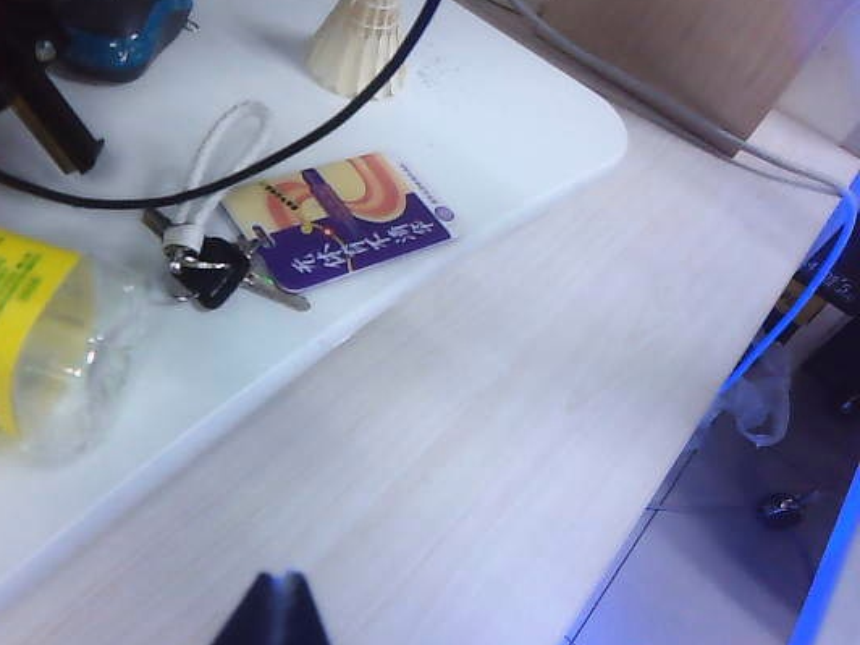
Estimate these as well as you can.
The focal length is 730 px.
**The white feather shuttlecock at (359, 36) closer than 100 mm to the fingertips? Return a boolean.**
false

